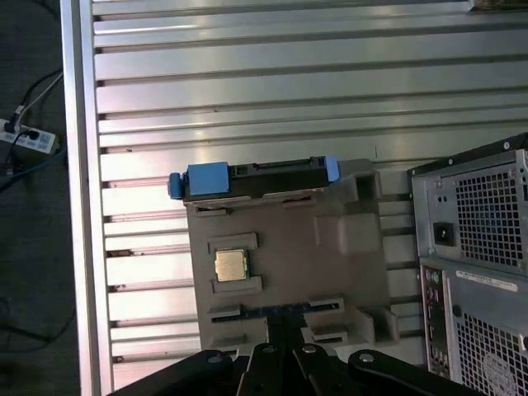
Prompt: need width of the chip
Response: Approx. 3.5 centimetres

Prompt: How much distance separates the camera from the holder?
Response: Approx. 23.4 centimetres

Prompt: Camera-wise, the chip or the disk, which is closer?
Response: The disk

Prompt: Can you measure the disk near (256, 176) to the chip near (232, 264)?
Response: Approx. 15.7 centimetres

